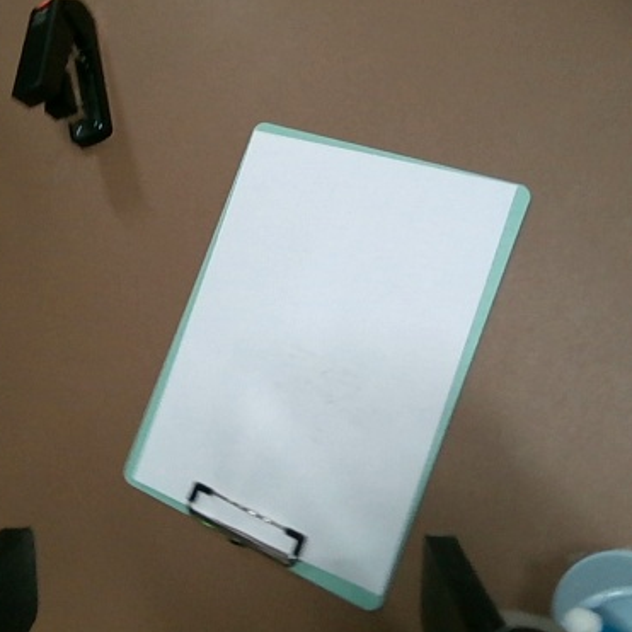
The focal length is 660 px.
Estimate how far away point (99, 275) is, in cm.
56.9
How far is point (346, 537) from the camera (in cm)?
45.6
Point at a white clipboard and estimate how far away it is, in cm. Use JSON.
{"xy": [302, 404], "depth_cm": 48.4}
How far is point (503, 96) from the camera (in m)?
0.468
